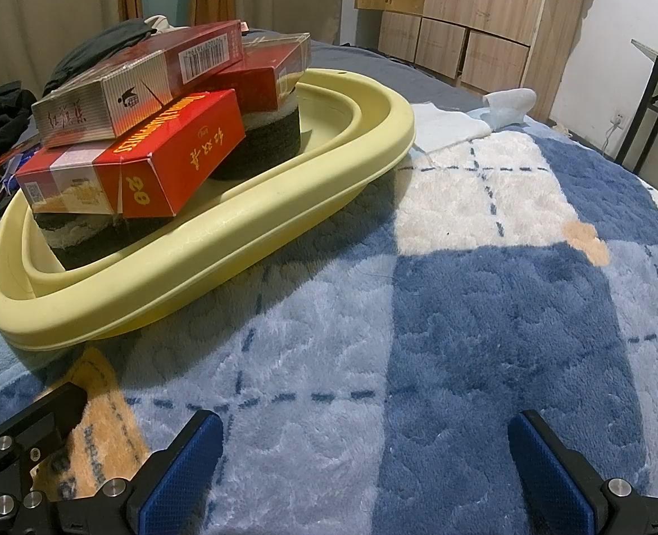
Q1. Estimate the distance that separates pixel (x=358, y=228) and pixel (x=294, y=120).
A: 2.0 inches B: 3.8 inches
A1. B

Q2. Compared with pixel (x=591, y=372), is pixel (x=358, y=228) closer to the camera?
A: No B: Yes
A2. A

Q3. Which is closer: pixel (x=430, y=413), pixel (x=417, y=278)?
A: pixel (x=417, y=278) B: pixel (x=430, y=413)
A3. B

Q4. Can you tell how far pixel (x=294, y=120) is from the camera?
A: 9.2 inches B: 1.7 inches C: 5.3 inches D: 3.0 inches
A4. A

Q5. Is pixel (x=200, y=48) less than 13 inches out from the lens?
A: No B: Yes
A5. B

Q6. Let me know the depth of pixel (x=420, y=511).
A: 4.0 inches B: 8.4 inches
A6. A

